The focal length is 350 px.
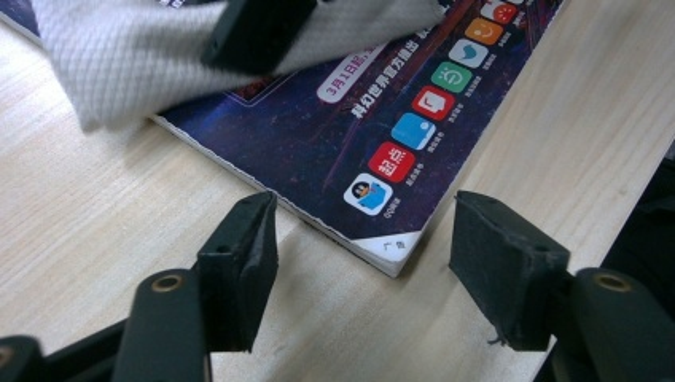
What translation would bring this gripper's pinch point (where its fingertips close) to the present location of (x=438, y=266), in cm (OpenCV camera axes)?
(2.3, 1.9, 0.2)

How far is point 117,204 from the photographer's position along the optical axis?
130mm

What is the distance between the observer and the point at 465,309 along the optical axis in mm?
109

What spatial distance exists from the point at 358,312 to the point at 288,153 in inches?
2.39

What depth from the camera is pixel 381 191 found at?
11.9 centimetres

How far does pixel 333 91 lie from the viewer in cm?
13.8

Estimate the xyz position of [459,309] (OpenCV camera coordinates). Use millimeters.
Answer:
(39, 38, 109)

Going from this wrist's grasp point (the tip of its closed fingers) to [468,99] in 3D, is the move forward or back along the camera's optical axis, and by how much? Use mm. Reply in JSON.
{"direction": "forward", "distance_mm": 20}

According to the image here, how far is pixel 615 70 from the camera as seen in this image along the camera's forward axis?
14.7 centimetres

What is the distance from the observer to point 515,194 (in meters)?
0.124

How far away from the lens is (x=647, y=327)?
0.051 m

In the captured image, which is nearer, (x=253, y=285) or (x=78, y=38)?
(x=253, y=285)

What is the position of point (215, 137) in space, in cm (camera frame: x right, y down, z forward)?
(-4.6, -2.0, 13.2)

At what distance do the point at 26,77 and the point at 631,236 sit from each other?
258mm

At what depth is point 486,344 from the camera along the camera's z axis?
0.104 m

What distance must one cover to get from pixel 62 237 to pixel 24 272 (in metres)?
0.016

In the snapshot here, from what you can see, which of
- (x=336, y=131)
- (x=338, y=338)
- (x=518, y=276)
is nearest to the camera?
(x=518, y=276)

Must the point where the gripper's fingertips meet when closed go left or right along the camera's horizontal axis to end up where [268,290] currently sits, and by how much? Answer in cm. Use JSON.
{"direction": "left", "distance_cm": 2.8}

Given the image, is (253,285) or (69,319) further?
(69,319)

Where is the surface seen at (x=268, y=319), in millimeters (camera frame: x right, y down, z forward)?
(-22, 41, 110)

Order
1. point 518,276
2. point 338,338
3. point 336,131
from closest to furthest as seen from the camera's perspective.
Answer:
1. point 518,276
2. point 338,338
3. point 336,131

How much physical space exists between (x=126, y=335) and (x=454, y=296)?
0.092 meters

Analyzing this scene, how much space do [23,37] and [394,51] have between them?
0.601 ft

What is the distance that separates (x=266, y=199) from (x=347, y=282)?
0.141 feet

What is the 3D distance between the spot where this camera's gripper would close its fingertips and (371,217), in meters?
0.004

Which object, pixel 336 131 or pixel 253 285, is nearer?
pixel 253 285

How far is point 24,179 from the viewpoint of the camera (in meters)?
0.136
